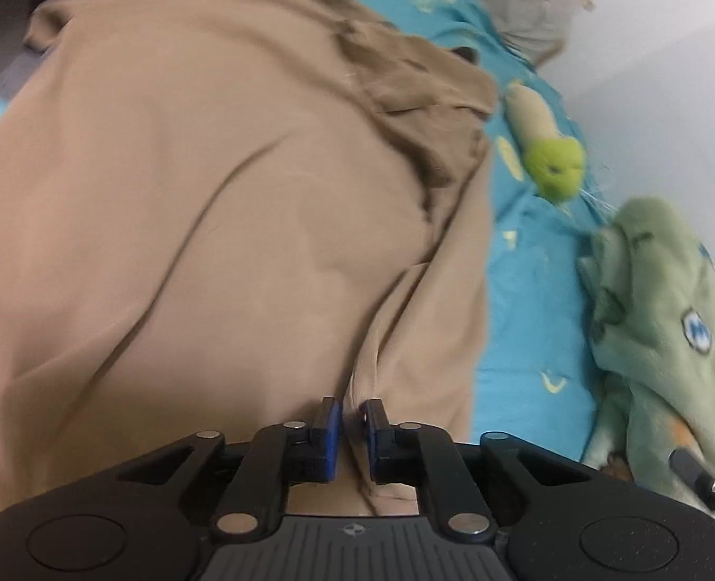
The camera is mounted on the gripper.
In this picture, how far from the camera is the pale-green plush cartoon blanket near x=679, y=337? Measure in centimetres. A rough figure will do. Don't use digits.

thirty-four centimetres

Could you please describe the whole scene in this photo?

A black gripper reaches in from the bottom of the view, with its fingertips at a fold in a large brown cloth. The cloth is spread over a turquoise patterned sheet. On the right are a pale-green fabric item with cartoon-like designs, a small lime-green and cream item, and a pale wall.

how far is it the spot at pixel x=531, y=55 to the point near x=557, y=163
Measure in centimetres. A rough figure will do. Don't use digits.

sixty-three centimetres

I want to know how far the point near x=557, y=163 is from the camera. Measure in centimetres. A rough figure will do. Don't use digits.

fifty-one centimetres

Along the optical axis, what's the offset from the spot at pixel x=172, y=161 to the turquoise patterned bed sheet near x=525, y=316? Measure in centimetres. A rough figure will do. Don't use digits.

fifteen centimetres

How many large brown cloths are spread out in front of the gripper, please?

Just one

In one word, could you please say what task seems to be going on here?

Folding

